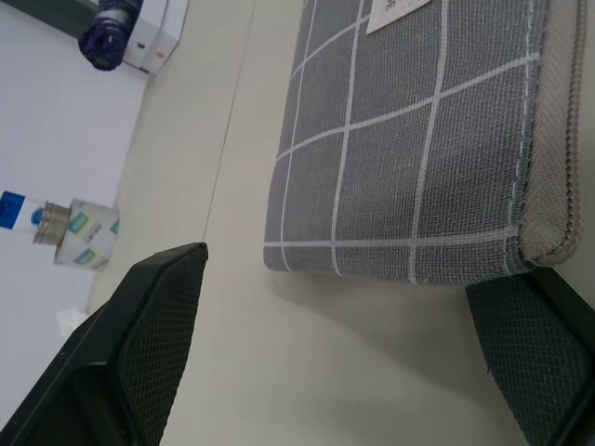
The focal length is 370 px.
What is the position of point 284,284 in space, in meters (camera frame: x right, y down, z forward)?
(-0.006, 0.028, 0.170)

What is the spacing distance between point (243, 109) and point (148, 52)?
0.35 metres

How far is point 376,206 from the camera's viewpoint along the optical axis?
0.10m

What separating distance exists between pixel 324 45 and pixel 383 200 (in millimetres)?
77

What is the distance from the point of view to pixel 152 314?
6.6 centimetres

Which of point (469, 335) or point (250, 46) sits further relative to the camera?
point (250, 46)

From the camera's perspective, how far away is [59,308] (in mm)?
515

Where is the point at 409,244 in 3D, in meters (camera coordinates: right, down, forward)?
(0.026, 0.005, 0.086)

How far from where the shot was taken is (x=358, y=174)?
0.11 m

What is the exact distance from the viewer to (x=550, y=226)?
0.07m

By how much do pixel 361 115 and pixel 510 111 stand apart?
0.05m

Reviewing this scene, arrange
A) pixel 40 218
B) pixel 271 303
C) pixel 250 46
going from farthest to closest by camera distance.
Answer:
1. pixel 40 218
2. pixel 250 46
3. pixel 271 303

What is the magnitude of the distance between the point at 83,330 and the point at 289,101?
0.12 m

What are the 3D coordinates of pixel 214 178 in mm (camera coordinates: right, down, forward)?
(-61, -34, 273)

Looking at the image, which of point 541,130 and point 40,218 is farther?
point 40,218

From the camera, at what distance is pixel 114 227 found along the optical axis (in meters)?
0.50

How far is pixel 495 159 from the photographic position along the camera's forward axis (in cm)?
7.1

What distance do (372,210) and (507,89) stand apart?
0.135 feet

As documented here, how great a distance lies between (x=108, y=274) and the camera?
0.47m

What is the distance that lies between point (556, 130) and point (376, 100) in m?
0.05

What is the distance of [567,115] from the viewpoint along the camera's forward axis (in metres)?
0.07

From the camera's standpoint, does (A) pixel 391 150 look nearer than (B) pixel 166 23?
Yes

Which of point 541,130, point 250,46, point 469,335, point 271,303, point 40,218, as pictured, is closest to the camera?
point 541,130
